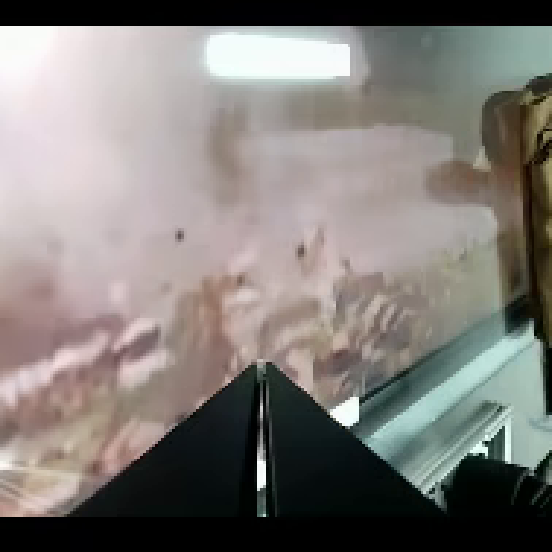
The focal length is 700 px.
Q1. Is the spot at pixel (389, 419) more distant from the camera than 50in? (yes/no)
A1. No.

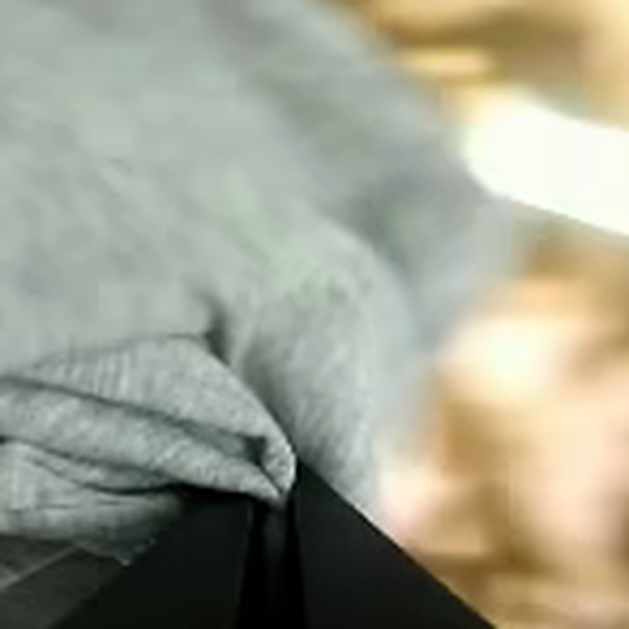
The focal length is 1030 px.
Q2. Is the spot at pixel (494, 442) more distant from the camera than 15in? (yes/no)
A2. No.

